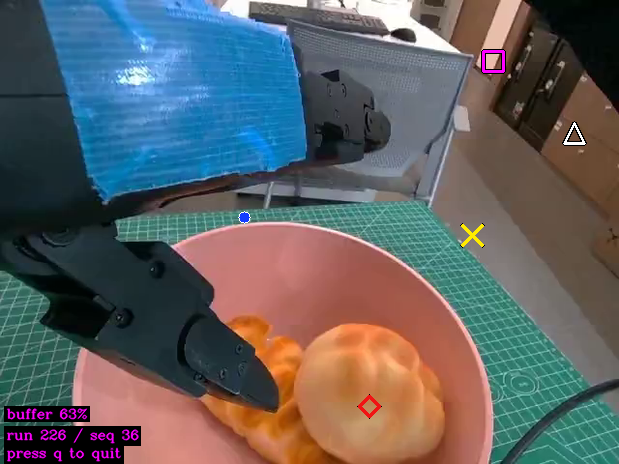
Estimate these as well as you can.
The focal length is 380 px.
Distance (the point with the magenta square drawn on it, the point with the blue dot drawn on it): 3.40 m.
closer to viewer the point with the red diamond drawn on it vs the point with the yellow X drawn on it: The point with the red diamond drawn on it.
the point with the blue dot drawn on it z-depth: 0.44 m.
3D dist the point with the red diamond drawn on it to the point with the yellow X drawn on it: 1.72 m.
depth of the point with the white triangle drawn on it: 2.22 m.
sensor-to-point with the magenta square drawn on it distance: 3.09 m.
